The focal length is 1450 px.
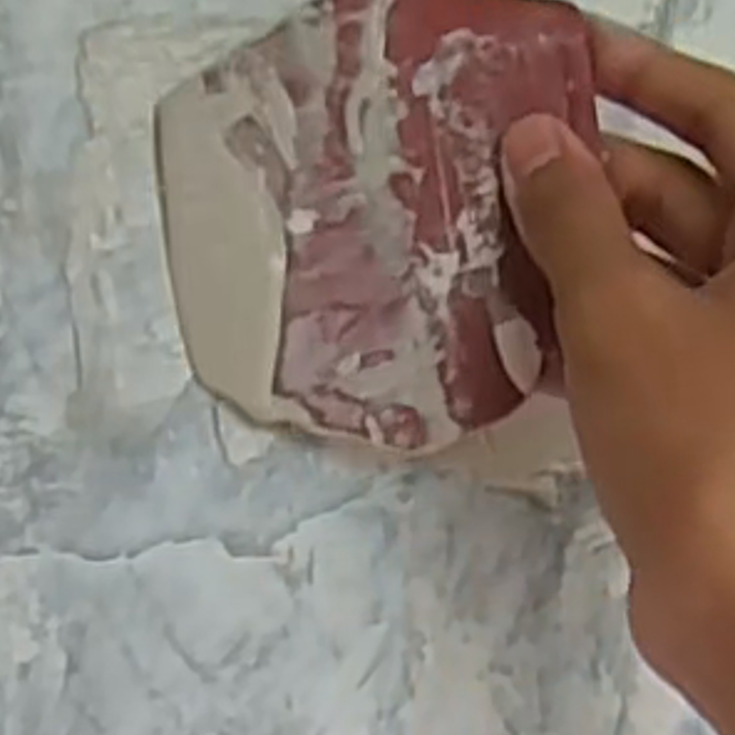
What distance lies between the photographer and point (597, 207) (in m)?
0.29

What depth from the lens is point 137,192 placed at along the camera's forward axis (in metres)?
0.32

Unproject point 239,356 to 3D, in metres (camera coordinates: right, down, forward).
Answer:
(-0.028, -0.002, 0.319)

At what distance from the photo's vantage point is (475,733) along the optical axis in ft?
1.08

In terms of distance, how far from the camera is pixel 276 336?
12.52 inches

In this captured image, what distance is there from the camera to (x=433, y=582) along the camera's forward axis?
33.2 cm

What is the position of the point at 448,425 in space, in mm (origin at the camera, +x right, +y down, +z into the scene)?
(17, 13, 313)

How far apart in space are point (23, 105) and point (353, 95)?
0.232ft

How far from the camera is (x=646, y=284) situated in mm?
271

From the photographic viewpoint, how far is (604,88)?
31.5cm

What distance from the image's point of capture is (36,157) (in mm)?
315

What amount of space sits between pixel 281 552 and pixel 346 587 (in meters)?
0.02

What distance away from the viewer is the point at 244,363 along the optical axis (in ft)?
1.05

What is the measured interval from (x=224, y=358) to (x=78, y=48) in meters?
0.07

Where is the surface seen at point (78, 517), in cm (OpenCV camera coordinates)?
(-6.2, 3.2, 30.8)

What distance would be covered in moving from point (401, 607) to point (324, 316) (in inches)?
2.70
